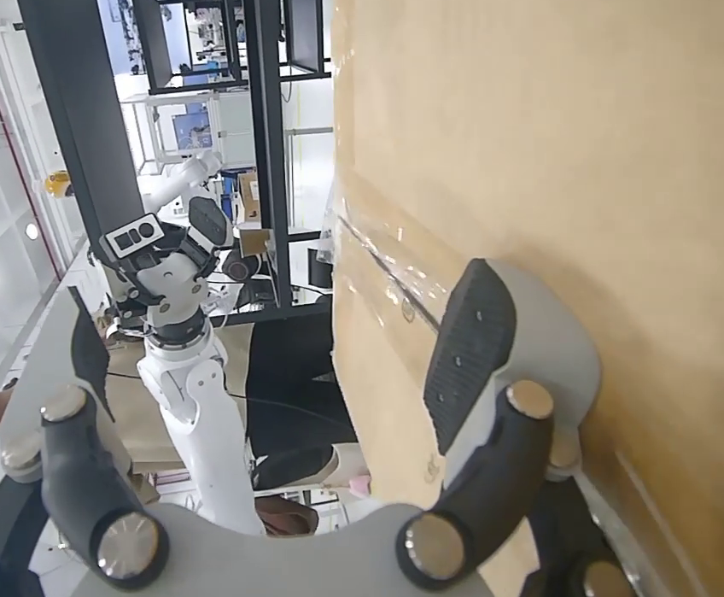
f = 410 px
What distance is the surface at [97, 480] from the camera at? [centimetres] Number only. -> 6.5
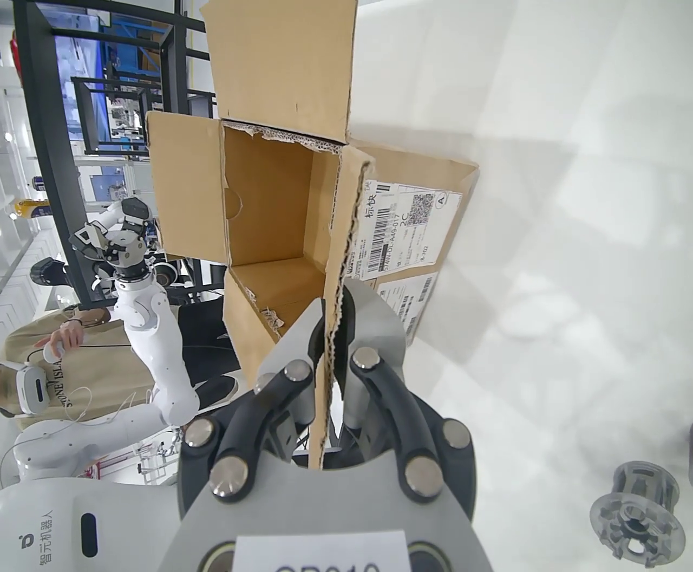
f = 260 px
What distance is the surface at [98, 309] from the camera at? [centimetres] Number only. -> 80.7
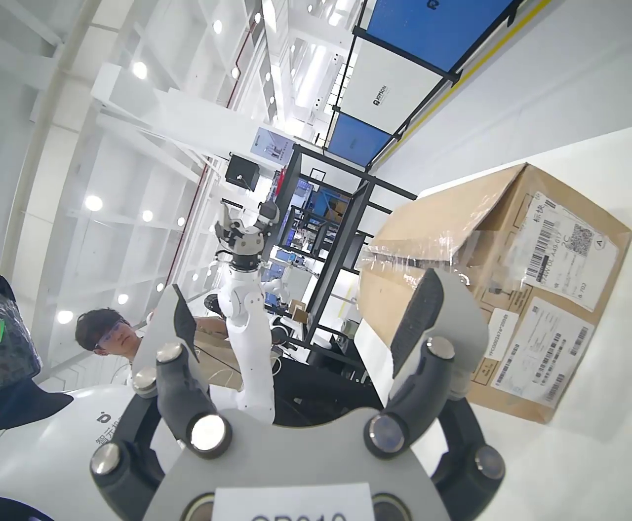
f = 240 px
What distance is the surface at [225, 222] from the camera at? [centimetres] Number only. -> 47.4
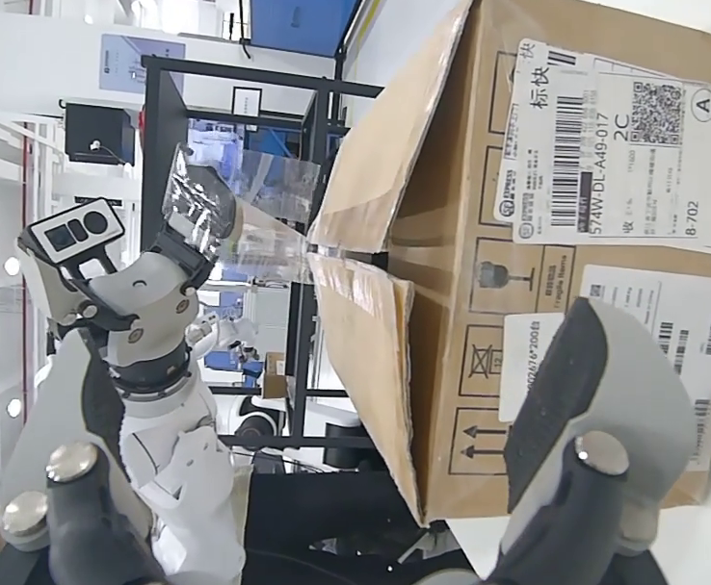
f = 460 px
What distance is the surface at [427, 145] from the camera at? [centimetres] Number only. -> 23.0
